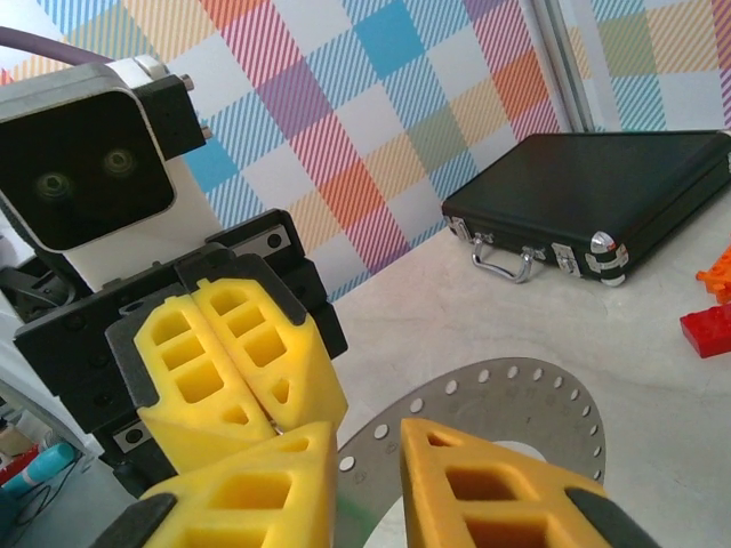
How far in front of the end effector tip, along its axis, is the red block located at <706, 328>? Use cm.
23.2 cm

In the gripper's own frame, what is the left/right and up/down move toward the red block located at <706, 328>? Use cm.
27.2 cm to the right, 12.1 cm down

